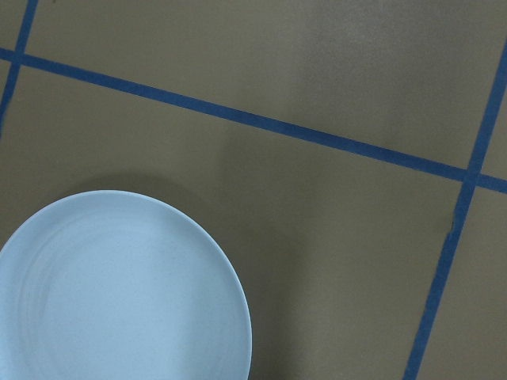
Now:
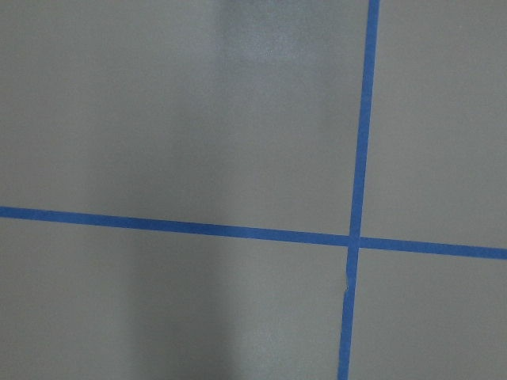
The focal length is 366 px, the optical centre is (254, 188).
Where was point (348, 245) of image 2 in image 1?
[464, 180]
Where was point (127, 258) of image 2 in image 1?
[215, 148]
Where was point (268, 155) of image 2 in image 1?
[390, 63]
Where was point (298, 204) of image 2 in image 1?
[414, 123]
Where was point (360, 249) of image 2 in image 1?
[477, 188]
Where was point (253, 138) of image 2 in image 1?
[377, 40]
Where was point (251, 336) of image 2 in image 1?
[331, 258]
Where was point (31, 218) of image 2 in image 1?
[127, 89]
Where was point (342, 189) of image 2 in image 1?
[470, 115]
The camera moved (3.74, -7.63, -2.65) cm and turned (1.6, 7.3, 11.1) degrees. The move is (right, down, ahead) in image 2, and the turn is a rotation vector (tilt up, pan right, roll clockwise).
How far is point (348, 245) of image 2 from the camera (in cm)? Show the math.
Match in image 1: (464, 180)
Lens distortion: small
Without the rotation = (464, 180) rotated by (-1.6, -7.3, -11.1) degrees = (402, 157)
Disparity in y = 157 − 245 = -88 px
Pixels from centre = 157 − 188 = -31 px
Depth = (focal length × move down − pixels from centre × move ahead) / disparity = (366 × (-7.63) − (-31) × (-2.65)) / (-88) = (-2792.58 − 82.15) / (-88) = -2874.73 / (-88) = 32.7 cm
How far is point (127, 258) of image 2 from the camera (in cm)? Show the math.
Match in image 1: (215, 148)
Lens distortion: small
Without the rotation = (215, 148) rotated by (-1.6, -7.3, -11.1) degrees = (161, 170)
Disparity in y = 170 − 258 = -88 px
Pixels from centre = 170 − 188 = -18 px
Depth = (focal length × move down − pixels from centre × move ahead) / disparity = (366 × (-7.63) − (-18) × (-2.65)) / (-88) = (-2792.58 − 47.7) / (-88) = -2840.28 / (-88) = 32.3 cm
